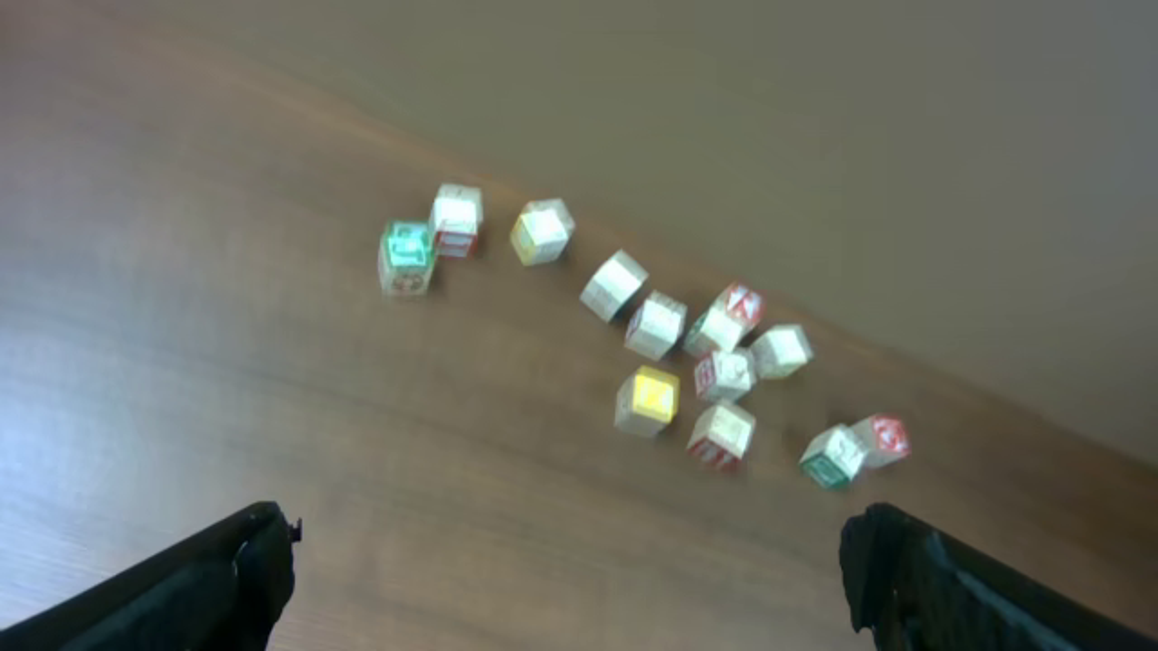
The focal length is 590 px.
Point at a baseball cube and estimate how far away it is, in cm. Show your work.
Position in the image: (648, 391)
Edges: (637, 433), (657, 371)
Size in pixels = √((657 − 637)² + (433 − 371)²) = 65 px
Real size ≈ 4.4 cm
Distance = focal length × real size ÷ size in pixels = 590 × 4.4 ÷ 65 = 39.9 cm
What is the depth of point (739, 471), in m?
0.426
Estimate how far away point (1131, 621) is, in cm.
49.5
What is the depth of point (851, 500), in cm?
45.0
